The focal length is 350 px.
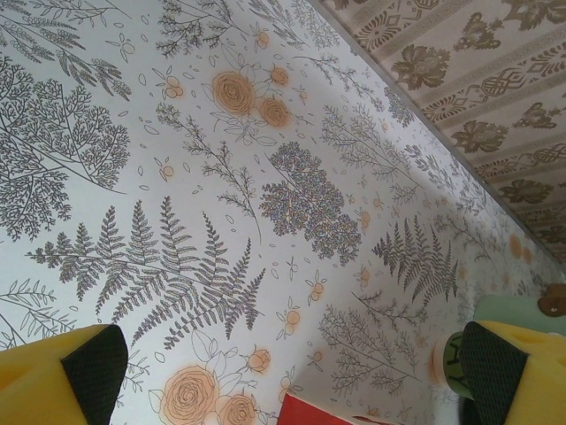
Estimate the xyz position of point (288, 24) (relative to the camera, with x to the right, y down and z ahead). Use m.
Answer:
(0.003, -0.190, 0.345)

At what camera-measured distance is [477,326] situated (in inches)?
3.42

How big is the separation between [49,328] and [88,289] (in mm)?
28

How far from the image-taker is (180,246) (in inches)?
9.86

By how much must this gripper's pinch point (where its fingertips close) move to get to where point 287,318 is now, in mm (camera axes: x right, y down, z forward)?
(0, 54, 197)

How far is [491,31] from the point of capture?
0.363m

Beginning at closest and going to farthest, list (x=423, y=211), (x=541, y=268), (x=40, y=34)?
(x=40, y=34) → (x=423, y=211) → (x=541, y=268)

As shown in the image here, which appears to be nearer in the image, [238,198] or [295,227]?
[238,198]

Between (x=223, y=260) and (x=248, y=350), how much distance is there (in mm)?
72

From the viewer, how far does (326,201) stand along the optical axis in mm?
336

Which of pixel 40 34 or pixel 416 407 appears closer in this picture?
pixel 40 34

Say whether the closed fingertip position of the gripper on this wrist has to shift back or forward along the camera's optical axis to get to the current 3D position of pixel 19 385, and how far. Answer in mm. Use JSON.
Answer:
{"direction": "back", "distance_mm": 31}

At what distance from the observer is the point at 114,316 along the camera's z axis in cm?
22.0

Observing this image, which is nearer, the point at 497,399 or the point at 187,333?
the point at 497,399

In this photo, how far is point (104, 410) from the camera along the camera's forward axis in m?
0.086

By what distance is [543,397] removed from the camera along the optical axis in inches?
2.56

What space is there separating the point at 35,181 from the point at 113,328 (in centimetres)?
16.7

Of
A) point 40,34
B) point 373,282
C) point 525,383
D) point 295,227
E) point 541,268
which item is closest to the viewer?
point 525,383

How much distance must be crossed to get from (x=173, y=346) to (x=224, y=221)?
0.318 feet

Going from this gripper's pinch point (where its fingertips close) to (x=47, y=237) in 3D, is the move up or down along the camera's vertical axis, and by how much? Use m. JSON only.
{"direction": "up", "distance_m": 0.019}

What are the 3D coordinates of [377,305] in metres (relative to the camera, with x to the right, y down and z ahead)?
(0.093, 0.094, 0.352)

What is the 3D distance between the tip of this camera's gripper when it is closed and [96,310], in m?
0.173

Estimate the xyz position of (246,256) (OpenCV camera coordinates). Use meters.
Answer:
(-0.032, 0.035, 0.279)

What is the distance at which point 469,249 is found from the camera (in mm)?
465

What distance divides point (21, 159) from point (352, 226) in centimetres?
27.3

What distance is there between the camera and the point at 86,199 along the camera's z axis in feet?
0.726

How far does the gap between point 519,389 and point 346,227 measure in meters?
0.274
